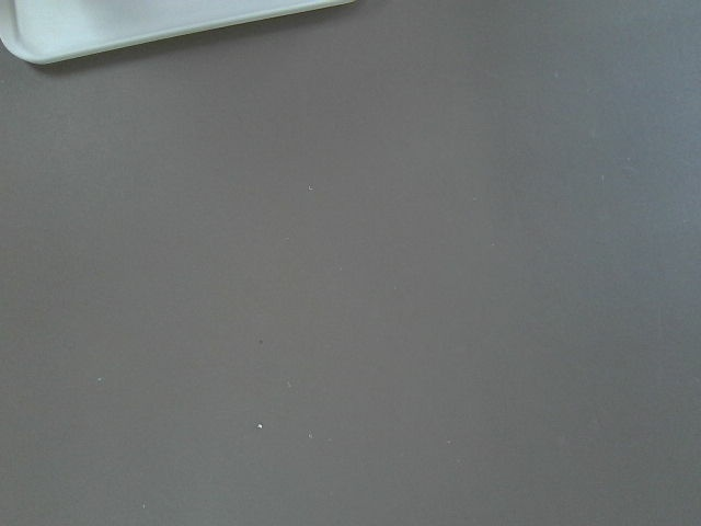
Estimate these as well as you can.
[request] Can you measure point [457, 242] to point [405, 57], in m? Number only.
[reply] 0.151
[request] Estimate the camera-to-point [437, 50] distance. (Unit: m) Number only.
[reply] 0.399
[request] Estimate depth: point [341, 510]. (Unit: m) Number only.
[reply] 0.368
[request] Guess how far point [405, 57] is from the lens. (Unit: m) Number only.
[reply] 0.399
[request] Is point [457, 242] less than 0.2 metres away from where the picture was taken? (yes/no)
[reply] No.
